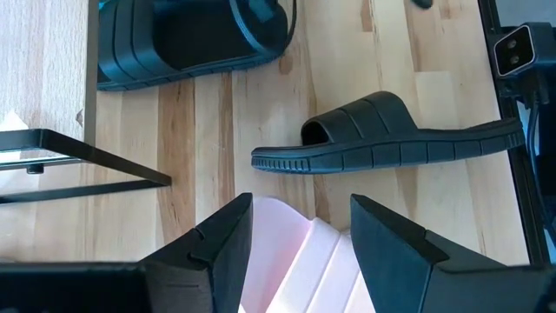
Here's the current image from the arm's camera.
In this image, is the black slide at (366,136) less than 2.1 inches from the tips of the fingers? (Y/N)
N
